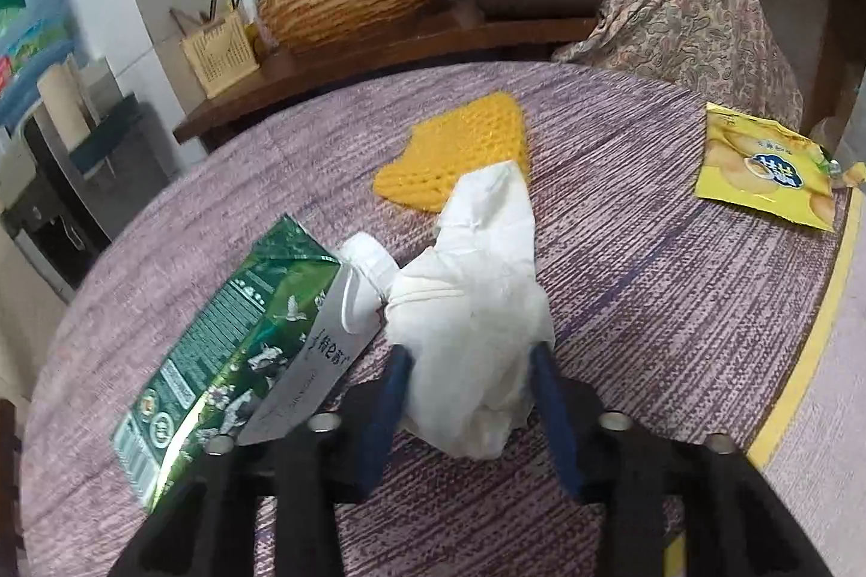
I'd like to know the width of the white tissue near (468, 307). [centimetres] A rough figure will do. Just the number.
=> 5
Could you check which is nearer to the camera, the yellow snack bag or the green milk carton?
=> green milk carton
